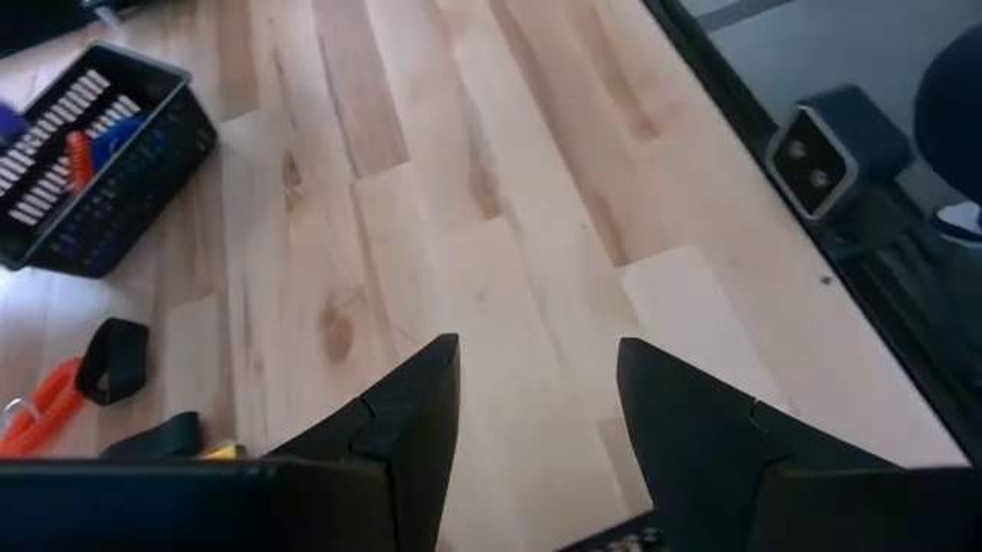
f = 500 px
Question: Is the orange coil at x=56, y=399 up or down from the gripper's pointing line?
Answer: down

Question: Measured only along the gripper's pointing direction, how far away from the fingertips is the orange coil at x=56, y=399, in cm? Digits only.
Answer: 15.4

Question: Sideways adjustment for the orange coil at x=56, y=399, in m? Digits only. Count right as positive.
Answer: -0.273

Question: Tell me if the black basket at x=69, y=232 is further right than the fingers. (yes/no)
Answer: No

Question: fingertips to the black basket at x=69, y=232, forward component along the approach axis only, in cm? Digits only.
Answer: 18.8

